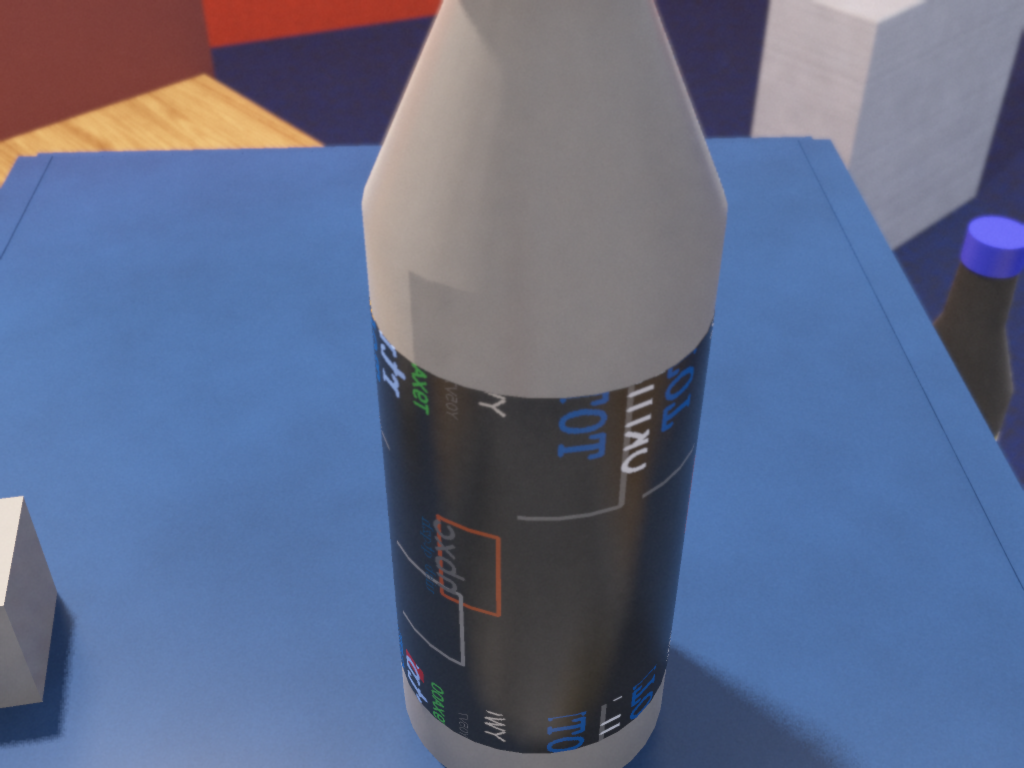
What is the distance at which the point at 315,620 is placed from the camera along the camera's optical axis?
277mm

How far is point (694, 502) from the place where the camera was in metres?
0.307

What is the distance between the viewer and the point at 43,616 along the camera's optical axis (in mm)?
268

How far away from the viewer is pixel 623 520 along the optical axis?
19.7 centimetres

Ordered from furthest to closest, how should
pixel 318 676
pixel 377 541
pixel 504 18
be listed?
pixel 377 541, pixel 318 676, pixel 504 18

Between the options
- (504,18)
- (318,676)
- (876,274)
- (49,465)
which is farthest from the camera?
(876,274)

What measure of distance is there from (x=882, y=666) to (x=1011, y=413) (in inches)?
74.41

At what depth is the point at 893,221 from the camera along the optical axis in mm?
2324

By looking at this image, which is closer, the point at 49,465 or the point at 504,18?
the point at 504,18

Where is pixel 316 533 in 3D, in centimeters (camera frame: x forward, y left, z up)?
(29.8, 4.9, -3.7)

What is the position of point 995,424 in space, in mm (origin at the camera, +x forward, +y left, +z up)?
(640, -259, -22)

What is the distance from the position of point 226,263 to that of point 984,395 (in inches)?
16.36

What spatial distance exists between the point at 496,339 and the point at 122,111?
3.728 ft

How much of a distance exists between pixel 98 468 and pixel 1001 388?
48.2 centimetres

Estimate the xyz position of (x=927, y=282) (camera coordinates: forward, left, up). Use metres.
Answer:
(2.302, -0.800, 0.195)

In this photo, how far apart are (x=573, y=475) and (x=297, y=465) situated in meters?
0.148

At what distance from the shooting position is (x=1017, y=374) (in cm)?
208.2

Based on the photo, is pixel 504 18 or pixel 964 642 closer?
pixel 504 18

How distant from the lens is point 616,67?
0.521 ft

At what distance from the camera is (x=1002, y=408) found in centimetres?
63.4

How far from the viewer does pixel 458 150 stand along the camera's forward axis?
163 mm

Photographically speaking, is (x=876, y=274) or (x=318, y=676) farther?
(x=876, y=274)

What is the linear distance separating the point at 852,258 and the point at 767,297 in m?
0.039
